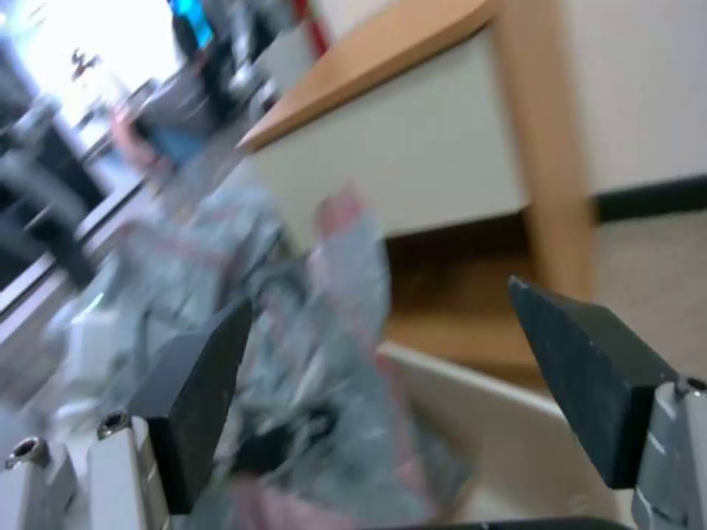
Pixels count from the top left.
depth to pixel [529, 403]	0.292 m
measured depth of pixel [659, 51]	0.540 m
pixel [451, 442] to pixel [417, 241] dist	0.494 m
distance camera to pixel [451, 442]	0.387 m
distance pixel [529, 403] to pixel [633, 26]	0.512 m
pixel [367, 63] range from camera	0.410 m
pixel [633, 26] depth from viewpoint	0.537 m
pixel [308, 57] distance from viewpoint	1.098 m
